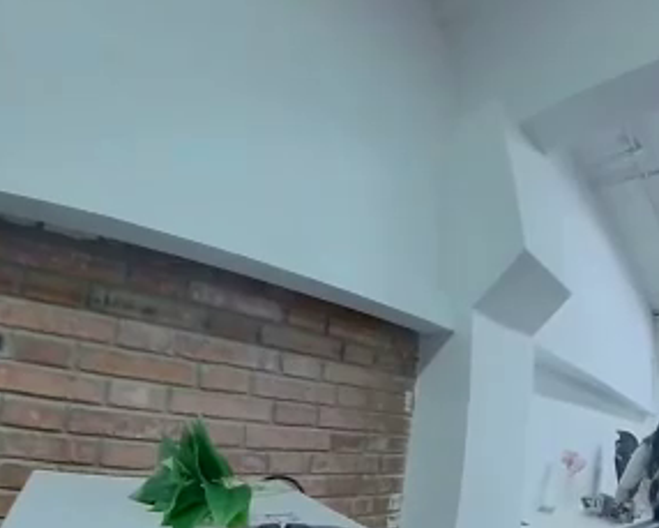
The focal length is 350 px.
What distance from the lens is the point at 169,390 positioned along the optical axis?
1.938 ft

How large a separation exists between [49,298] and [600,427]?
3480 millimetres

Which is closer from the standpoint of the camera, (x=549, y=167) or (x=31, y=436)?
(x=31, y=436)

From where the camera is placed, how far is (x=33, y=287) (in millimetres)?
498

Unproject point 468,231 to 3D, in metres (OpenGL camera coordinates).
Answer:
(0.418, 0.107, -1.056)

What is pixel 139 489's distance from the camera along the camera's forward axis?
332mm

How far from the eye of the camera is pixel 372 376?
921 millimetres

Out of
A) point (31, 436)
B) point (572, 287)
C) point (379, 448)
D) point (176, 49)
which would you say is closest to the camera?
point (31, 436)

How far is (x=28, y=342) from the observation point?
46.5 cm

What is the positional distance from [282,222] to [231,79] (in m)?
0.354

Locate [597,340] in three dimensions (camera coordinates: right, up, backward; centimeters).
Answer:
(178.3, -39.7, -201.1)

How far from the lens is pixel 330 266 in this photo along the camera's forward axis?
0.754 m

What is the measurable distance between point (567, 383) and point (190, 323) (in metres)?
2.149

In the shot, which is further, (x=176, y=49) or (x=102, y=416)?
(x=176, y=49)

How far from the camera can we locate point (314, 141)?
842 mm

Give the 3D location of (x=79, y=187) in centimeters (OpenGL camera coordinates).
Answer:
(-39.2, 14.3, -48.9)

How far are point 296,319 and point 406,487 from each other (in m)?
0.608

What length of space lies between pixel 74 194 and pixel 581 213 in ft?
9.643

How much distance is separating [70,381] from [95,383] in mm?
46

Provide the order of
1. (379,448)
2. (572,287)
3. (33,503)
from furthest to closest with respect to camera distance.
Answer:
(572,287)
(379,448)
(33,503)

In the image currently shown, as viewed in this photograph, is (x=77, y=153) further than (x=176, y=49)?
No

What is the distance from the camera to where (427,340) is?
3.424 ft

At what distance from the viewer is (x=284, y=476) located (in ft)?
2.220
